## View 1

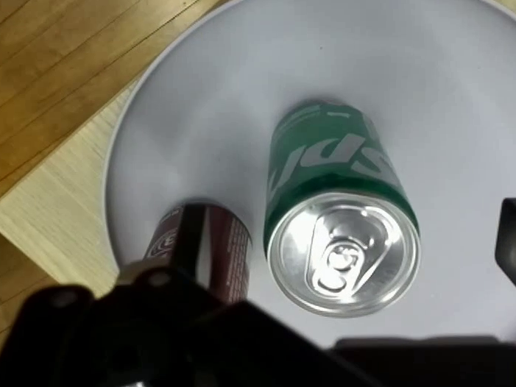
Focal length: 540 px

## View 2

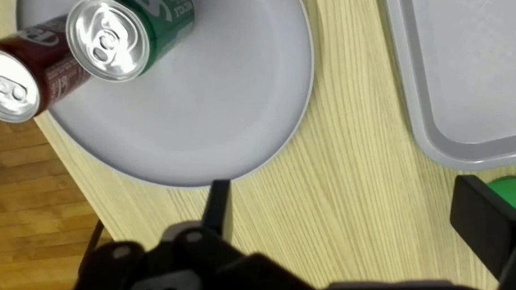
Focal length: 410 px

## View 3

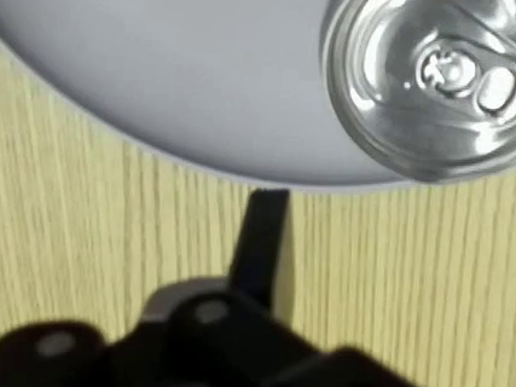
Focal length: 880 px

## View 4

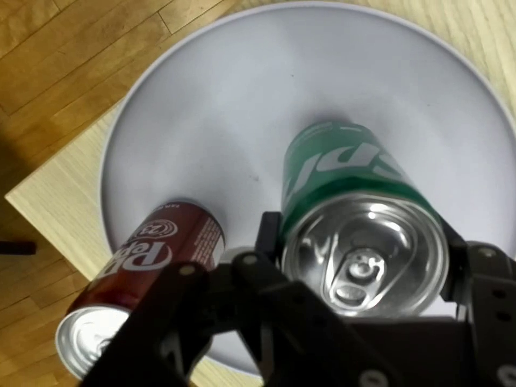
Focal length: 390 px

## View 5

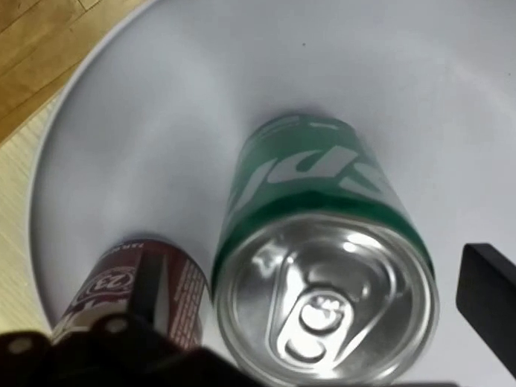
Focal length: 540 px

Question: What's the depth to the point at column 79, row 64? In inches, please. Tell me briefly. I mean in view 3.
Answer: Approximately 11.9 inches.

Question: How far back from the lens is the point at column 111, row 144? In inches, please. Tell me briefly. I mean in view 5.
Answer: Maybe 8.9 inches.

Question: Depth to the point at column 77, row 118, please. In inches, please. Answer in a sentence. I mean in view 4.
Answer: Its depth is about 41.1 inches.

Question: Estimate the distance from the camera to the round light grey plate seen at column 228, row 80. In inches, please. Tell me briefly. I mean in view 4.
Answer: Roughly 8.9 inches.

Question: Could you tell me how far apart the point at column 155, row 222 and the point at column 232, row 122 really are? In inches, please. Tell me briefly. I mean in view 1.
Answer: About 2.9 inches apart.

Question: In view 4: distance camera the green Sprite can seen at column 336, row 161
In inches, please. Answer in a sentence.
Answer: It's roughly 6.1 inches from the lens.

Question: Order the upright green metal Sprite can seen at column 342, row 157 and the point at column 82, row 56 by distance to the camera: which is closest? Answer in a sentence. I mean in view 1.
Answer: That would be the upright green metal Sprite can seen at column 342, row 157.

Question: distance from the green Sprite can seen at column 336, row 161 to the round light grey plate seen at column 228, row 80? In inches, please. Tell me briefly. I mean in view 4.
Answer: Straight line: 3.9 inches.

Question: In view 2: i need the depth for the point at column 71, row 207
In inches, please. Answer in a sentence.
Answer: It's about 57.8 inches away.

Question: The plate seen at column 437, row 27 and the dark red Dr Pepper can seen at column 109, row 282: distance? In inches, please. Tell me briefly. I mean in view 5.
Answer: Straight line: 6.2 inches.

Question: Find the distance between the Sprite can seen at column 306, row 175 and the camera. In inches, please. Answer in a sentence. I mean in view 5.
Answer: It's 5.7 inches away.

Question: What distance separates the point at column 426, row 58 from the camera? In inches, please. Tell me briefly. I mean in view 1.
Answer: Around 10.4 inches.

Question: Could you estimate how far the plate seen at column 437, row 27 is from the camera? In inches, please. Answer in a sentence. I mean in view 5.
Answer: The depth is 8.2 inches.

